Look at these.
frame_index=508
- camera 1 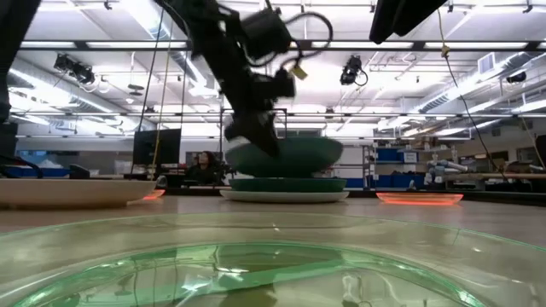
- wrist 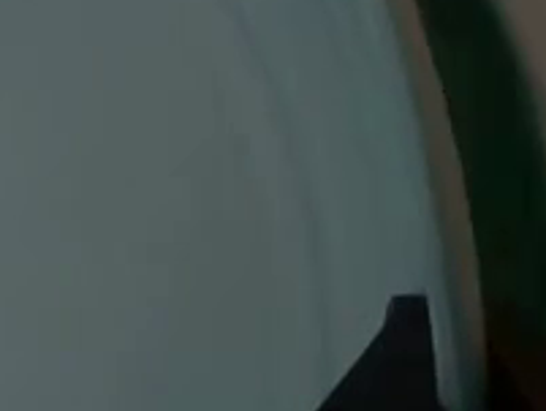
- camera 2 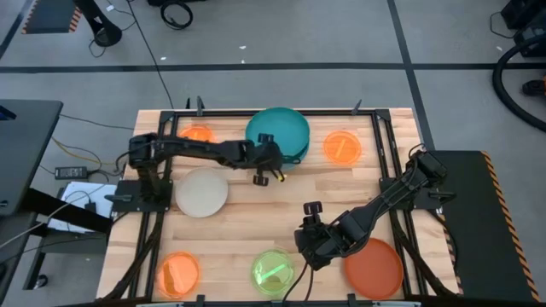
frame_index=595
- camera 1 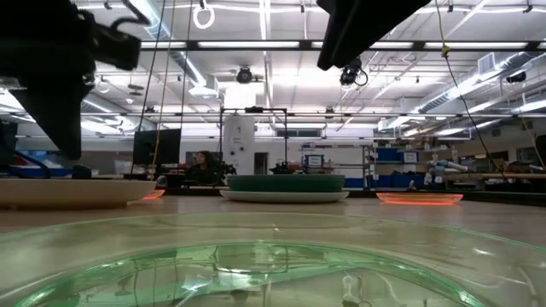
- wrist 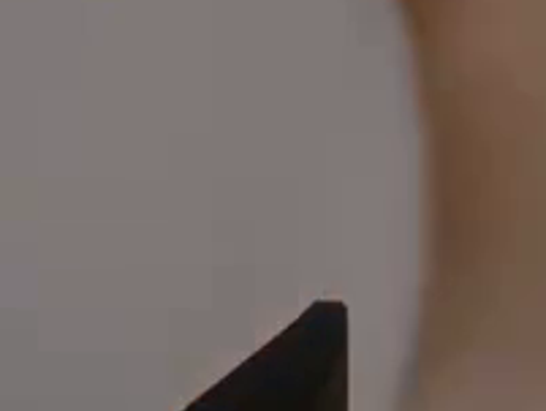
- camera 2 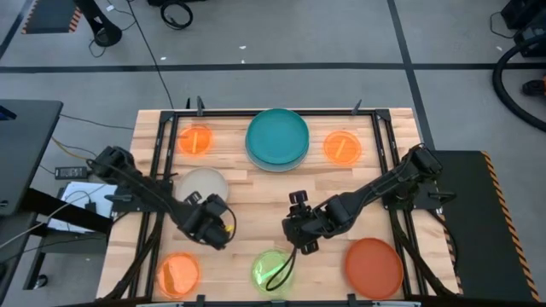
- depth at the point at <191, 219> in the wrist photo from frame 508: 150 millimeters
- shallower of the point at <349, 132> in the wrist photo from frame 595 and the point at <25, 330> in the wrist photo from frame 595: the point at <349, 132> in the wrist photo from frame 595
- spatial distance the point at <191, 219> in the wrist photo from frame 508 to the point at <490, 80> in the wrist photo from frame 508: 61 millimeters
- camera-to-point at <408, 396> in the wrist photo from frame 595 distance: 166 millimeters
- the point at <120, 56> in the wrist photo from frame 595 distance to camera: 181 millimeters
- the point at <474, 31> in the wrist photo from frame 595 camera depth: 156 millimeters
